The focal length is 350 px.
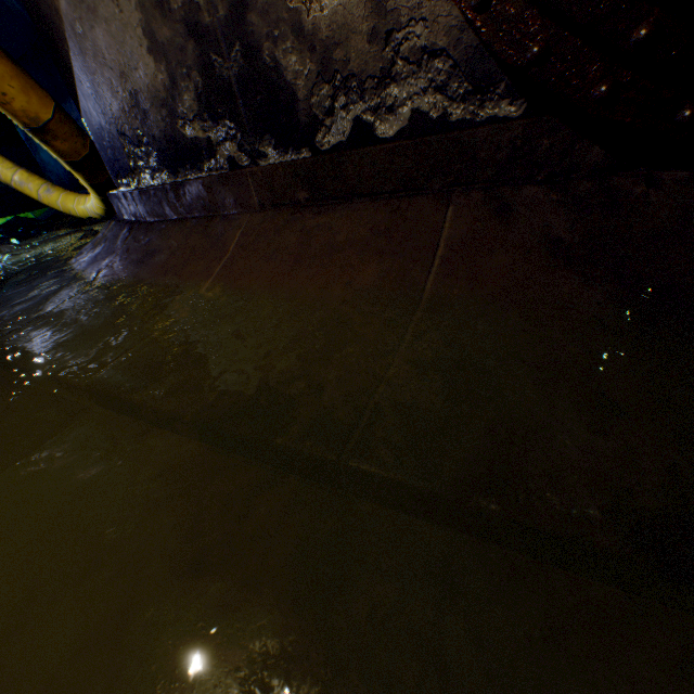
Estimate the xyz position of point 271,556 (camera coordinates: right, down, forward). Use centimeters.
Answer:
(-18, 50, 83)

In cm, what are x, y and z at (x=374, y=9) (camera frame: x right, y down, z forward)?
(12, -146, 150)

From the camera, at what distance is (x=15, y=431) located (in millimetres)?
1480

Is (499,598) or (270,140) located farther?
(270,140)

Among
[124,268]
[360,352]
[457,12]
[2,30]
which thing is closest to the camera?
[360,352]

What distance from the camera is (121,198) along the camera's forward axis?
304 centimetres

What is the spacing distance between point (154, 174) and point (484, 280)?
2.60 metres

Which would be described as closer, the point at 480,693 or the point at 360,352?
the point at 480,693

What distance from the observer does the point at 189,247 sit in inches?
89.3

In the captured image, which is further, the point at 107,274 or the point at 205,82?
the point at 107,274

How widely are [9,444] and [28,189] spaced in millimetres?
6992

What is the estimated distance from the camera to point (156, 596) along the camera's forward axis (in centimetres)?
80

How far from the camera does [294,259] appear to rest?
1793 mm

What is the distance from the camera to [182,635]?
724 mm

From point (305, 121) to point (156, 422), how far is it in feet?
5.58

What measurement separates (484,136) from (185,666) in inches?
76.7

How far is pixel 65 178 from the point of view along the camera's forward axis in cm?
891

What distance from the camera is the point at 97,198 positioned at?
4.77 m

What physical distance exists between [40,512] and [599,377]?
65.9 inches

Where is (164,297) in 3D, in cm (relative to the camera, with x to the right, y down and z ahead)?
(-106, -28, 200)

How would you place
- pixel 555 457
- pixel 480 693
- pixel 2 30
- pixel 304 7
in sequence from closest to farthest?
pixel 480 693
pixel 555 457
pixel 304 7
pixel 2 30

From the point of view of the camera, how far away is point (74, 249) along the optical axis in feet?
14.2

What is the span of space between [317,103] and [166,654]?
2214mm
